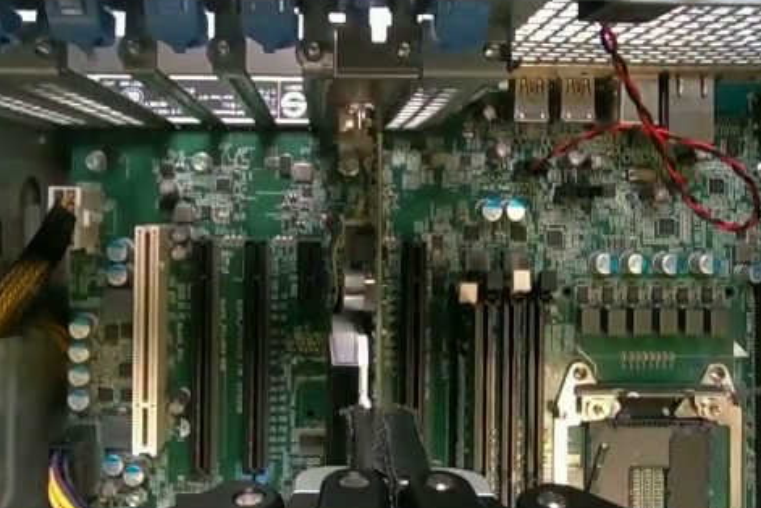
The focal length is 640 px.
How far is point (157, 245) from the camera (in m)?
0.239
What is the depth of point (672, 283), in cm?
25.5
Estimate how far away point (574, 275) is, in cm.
25.5
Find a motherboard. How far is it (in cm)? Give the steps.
Location: (561, 321)
Endpoints: (69, 292), (758, 320)
Apparent size = sqrt((758 - 69)^2 + (320 - 292)^2) = 690 px
Real size ≈ 27.8 cm
Depth = focal length * real size / apparent size = 640 * 27.8 / 690 = 25.8 cm
